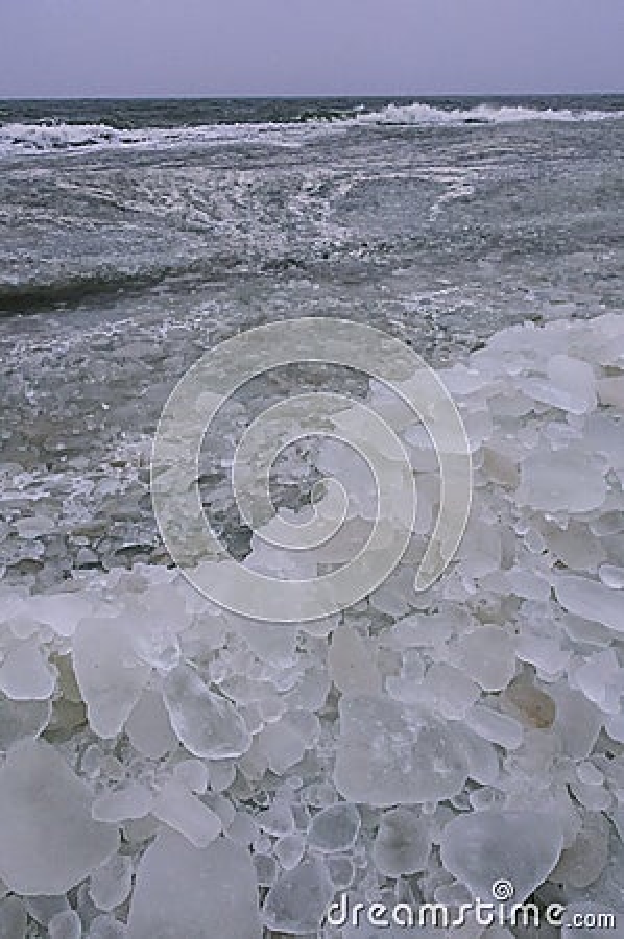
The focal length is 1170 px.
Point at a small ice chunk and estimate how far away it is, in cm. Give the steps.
Location: (395, 754)
Edge pixels: (341, 737), (466, 775)
Apparent size = √((466 − 341)² + (775 − 737)²) = 131 px
Real size ≈ 23.0 cm
Depth = focal length × real size ÷ apparent size = 1170 × 23.0 ÷ 131 = 205.4 cm
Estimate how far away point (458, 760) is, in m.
2.068
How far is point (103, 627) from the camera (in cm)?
219.7
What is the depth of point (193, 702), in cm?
210.4
